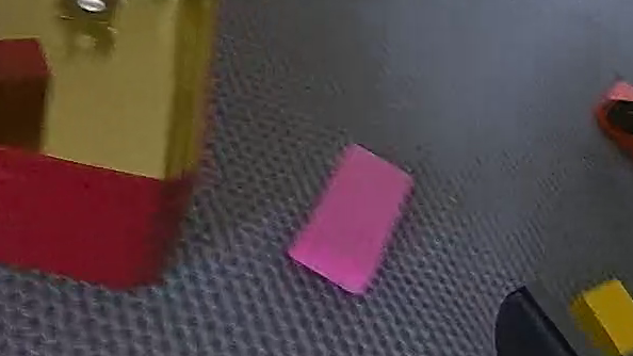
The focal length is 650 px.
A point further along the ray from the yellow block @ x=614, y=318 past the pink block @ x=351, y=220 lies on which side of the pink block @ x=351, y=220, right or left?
left

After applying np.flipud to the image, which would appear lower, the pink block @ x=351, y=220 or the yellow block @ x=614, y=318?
the pink block

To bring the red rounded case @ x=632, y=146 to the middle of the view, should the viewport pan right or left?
right

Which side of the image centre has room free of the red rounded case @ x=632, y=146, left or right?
left

